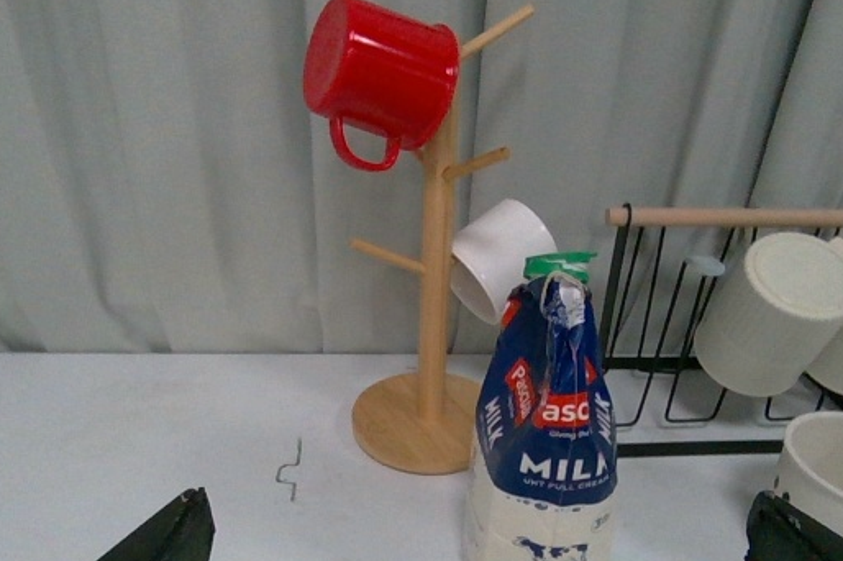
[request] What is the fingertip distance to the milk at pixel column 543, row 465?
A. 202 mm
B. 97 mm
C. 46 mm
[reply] A. 202 mm
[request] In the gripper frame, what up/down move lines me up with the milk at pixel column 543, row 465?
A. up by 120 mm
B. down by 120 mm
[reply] B. down by 120 mm
